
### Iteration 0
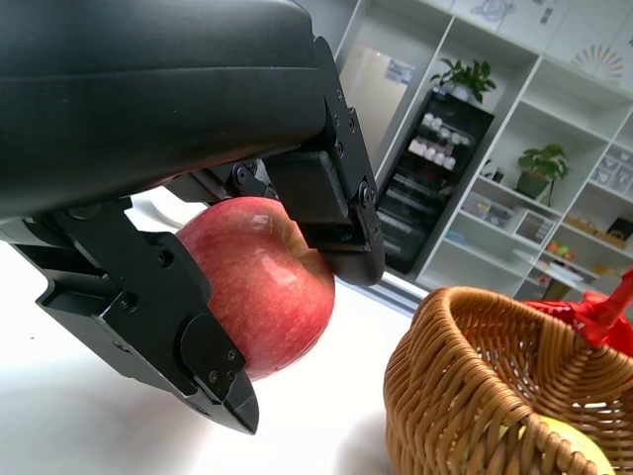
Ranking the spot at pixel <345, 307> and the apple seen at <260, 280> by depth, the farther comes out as the spot at pixel <345, 307>.

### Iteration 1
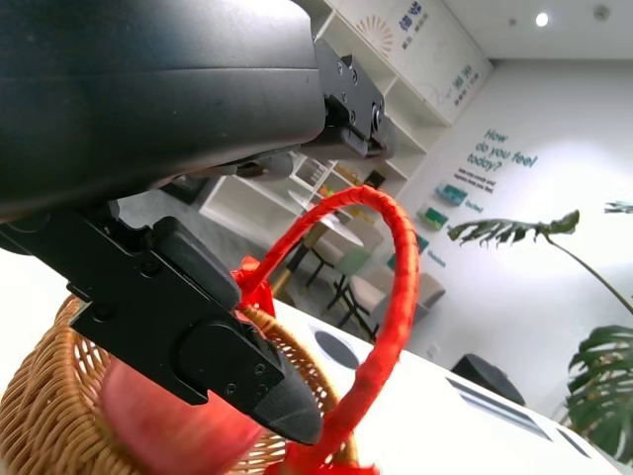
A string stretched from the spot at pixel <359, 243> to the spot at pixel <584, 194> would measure 5 ft.
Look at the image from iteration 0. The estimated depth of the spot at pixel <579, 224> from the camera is 12 ft.
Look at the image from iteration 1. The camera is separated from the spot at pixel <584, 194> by 9 ft.
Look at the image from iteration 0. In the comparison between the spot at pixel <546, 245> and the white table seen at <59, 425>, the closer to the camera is the white table seen at <59, 425>.
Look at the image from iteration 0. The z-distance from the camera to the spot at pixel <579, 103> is 11 ft.
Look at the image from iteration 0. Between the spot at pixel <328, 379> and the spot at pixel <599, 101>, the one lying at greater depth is the spot at pixel <599, 101>.
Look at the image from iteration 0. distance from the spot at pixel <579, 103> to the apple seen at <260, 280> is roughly 14 ft
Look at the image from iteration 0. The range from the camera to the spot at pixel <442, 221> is 12 ft.
